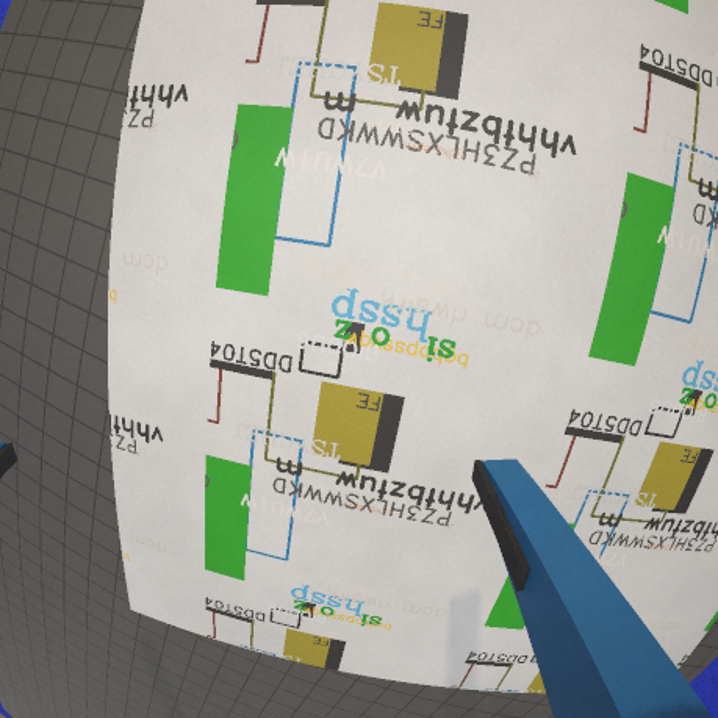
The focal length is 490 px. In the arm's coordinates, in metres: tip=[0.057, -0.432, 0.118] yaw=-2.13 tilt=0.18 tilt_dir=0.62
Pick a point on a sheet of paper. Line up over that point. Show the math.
Sheet of paper: at (465, 297)
Going straight down, the gripper lands at: (267, 405)
Gap right in the image ≈ 0.045 m
Gap up in the image ≈ 0.029 m
Image right, in the arm's axes = (cos(yaw), sin(yaw)) = (cos(-2.13), sin(-2.13)) = (-0.531, -0.848)
Image up, in the arm's axes = (-sin(yaw), cos(yaw)) = (0.848, -0.531)
Move = gap right × image right + gap up × image up = 0.045 × (-0.531, -0.848) + 0.029 × (0.848, -0.531) = (0.001, -0.054) m
Goal = tip + move = (0.057, -0.432) + (0.001, -0.054) = (0.058, -0.486) m
Distance to move = √(0.001² + (-0.054)²) = 0.054 m
Lined up before moving (within 0.02 m)? 0.054 ≥ 0.02, so no
